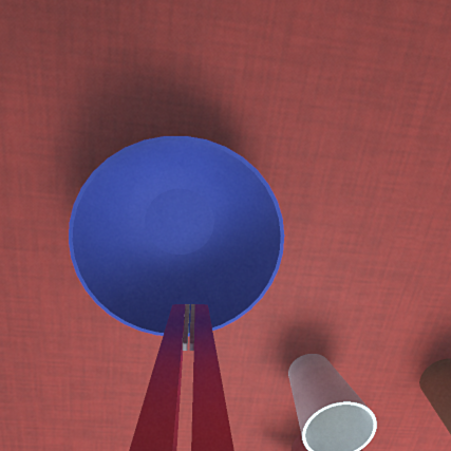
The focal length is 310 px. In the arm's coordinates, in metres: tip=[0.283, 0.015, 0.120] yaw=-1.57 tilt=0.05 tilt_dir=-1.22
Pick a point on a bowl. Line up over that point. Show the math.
Bowl: at (175, 232)
Going straight down, the gripper lands at: (187, 221)
Offset right in the image ≈ -0.012 m
Offset up in the image ≈ -0.012 m
Image right, in the arm's axes = (cos(yaw), sin(yaw)) = (cos(-1.57), sin(-1.57)) = (0.001, -1.000)
Image up, in the arm's axes = (-sin(yaw), cos(yaw)) = (1.000, 0.001)
Move = offset right × image right + offset up × image up = -0.012 × (0.001, -1.000) + (-0.012) × (1.000, 0.001) = (-0.012, 0.012) m
Target = tip + move = (0.283, 0.015) + (-0.012, 0.012) = (0.271, 0.027) m
Distance to move = √((-0.012)² + 0.012²) = 0.017 m
Already lined up (within 0.02 m)? 0.017 < 0.02, so yes
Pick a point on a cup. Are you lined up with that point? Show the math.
Cup: at (336, 421)
Going straight down, the gripper lands at: (187, 221)
Offset right in the image ≈ 0.159 m
Offset up in the image ≈ -0.214 m
Image right, in the arm's axes = (cos(yaw), sin(yaw)) = (cos(-1.57), sin(-1.57)) = (0.001, -1.000)
Image up, in the arm's axes = (-sin(yaw), cos(yaw)) = (1.000, 0.001)
Move = offset right × image right + offset up × image up = 0.159 × (0.001, -1.000) + (-0.214) × (1.000, 0.001) = (-0.214, -0.159) m
Target = tip + move = (0.283, 0.015) + (-0.214, -0.159) = (0.069, -0.144) m
Distance to move = √((-0.214)² + (-0.159)²) = 0.267 m
Lined up (within 0.02 m)? 0.267 ≥ 0.02, so no
